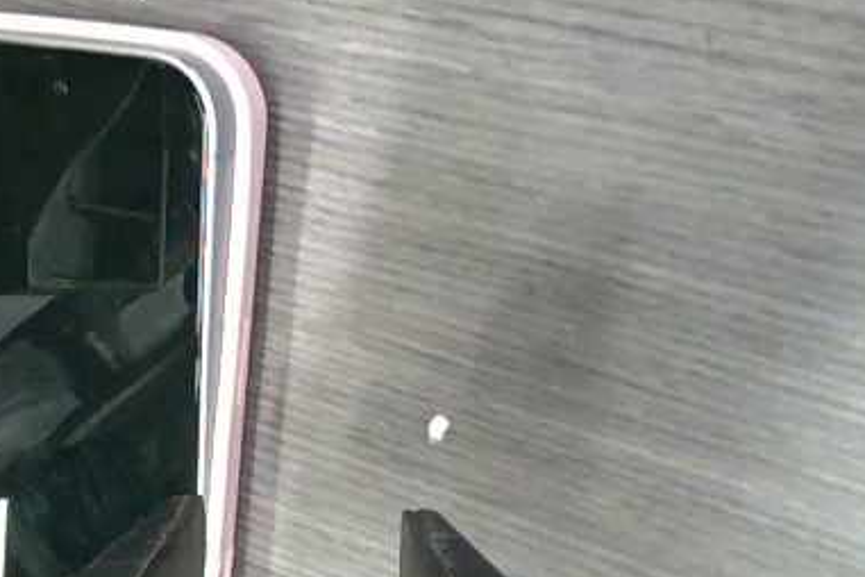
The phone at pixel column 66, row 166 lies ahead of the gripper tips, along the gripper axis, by 6.0 centimeters.
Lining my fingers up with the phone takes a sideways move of 4.4 centimeters left.
